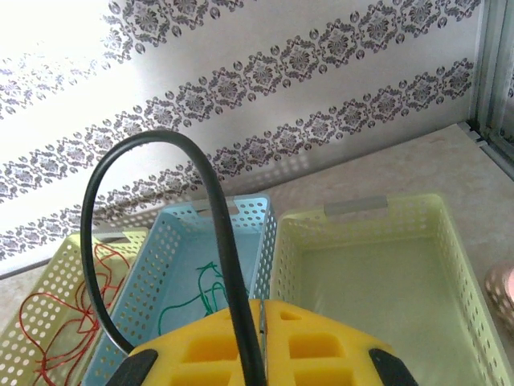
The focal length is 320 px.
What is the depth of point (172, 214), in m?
0.559
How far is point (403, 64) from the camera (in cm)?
49.6
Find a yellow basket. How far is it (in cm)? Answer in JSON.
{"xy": [63, 330], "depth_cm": 56.2}
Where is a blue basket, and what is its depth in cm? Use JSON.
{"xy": [173, 287], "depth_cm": 53.2}
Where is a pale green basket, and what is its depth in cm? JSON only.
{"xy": [388, 273], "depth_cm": 41.8}
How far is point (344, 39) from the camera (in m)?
0.464
